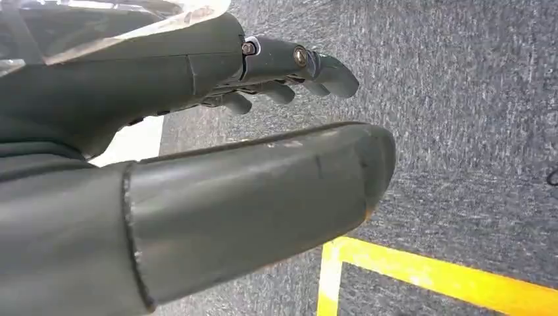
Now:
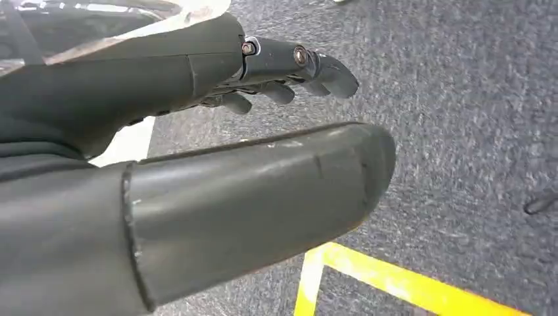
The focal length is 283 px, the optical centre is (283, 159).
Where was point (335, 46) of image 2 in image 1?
[333, 40]
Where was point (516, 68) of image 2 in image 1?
[521, 38]
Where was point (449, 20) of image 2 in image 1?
out of view
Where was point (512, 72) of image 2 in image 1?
[517, 43]
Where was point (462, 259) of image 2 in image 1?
[487, 241]
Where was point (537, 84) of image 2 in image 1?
[546, 51]
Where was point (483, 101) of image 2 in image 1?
[490, 75]
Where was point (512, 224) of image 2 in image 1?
[536, 198]
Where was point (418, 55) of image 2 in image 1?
[418, 38]
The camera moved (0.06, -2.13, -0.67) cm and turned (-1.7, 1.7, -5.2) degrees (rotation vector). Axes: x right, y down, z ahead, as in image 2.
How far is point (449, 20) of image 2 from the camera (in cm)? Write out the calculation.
In image 1: out of view, so can't triangulate
Depth ≈ 50.6 cm
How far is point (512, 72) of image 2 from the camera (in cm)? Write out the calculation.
In image 1: (517, 43)
Lens distortion: small
With the camera's turn undone = (517, 43) rotated by (1.7, -1.7, 5.2) degrees = (515, 57)
Shift in y = 57 − 72 = -15 px
Pixels from centre = 57 − 159 = -102 px
Depth = (focal length × move down − pixels from centre × move ahead) ÷ shift = (283 × (-2.13) − (-102) × (-0.67)) ÷ (-15) = (-602.79 − 68.34) ÷ (-15) = -671.13 ÷ (-15) = 44.7 cm
